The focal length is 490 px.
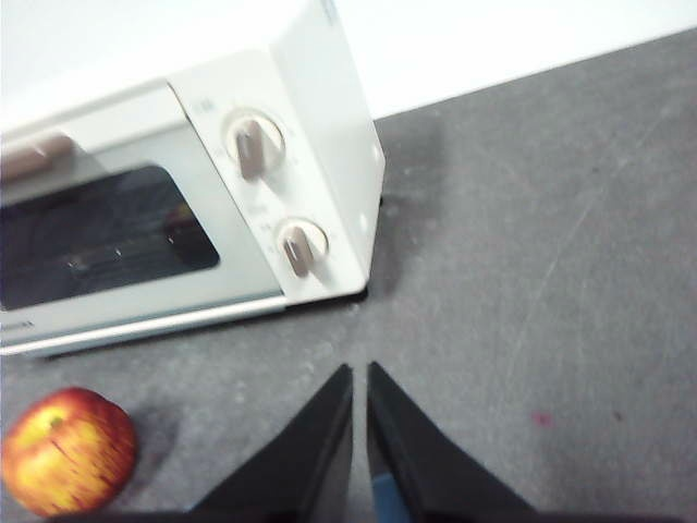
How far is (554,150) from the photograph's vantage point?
19.33 inches

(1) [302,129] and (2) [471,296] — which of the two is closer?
(1) [302,129]

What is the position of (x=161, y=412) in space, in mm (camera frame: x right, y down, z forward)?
(-144, 113, 364)

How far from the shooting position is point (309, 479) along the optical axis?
0.07 metres

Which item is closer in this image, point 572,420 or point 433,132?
point 572,420

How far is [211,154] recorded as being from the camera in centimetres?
30.4

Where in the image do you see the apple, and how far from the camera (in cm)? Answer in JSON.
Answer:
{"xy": [69, 451], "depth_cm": 28.0}

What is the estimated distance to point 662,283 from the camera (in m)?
0.31

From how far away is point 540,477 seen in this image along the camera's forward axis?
0.795 feet

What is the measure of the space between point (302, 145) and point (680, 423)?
0.25m

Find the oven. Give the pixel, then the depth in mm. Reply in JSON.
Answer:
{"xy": [186, 185], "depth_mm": 323}

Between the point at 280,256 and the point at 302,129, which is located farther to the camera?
the point at 280,256

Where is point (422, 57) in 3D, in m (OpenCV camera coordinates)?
(0.087, -0.273, 0.664)

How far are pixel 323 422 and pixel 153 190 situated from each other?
0.28 metres

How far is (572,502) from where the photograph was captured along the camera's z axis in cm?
22.9

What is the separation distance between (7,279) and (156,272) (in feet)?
0.45

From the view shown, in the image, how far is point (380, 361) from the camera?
337mm

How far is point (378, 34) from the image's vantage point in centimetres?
65.1

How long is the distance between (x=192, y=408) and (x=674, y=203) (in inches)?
15.33
